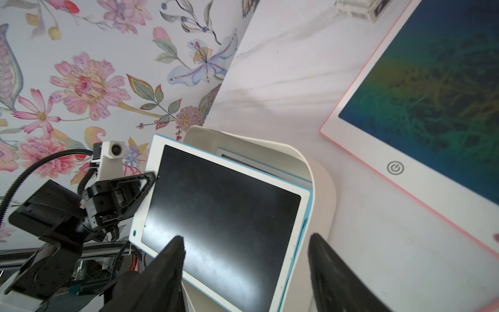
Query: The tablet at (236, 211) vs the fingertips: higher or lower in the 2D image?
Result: higher
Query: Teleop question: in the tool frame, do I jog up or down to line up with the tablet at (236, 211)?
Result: down
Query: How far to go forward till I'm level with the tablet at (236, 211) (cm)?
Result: 11.3 centimetres
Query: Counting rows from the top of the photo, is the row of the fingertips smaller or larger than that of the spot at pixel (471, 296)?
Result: smaller
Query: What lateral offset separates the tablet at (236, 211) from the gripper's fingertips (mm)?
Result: 11 millimetres left
